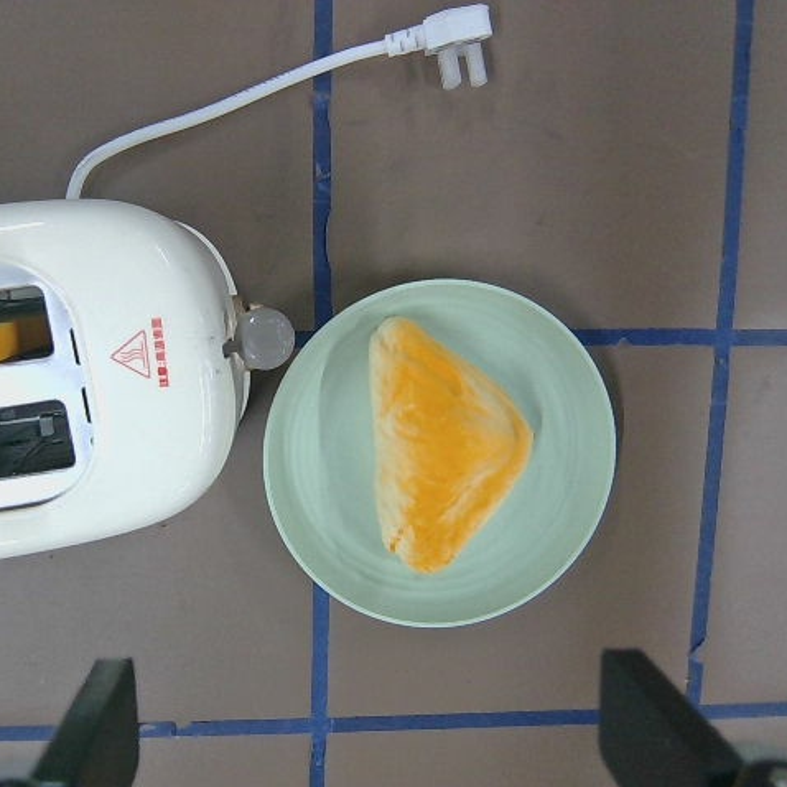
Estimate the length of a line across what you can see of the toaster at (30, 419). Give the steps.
Real size ~ 12.7 cm
Edge pixels: (4, 204), (46, 549)
Size in pixels = sqrt((46 - 4)**2 + (549 - 204)**2) = 348 px
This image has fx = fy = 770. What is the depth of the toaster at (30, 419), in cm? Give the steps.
Depth = focal length * real size / size in pixels = 770 * 12.7 / 348 = 28.1 cm
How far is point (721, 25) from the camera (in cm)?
42.2
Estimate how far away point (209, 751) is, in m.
0.466
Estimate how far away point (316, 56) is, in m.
0.414
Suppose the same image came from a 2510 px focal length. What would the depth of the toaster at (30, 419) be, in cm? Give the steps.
Depth = focal length * real size / size in pixels = 2510 * 12.7 / 348 = 91.6 cm
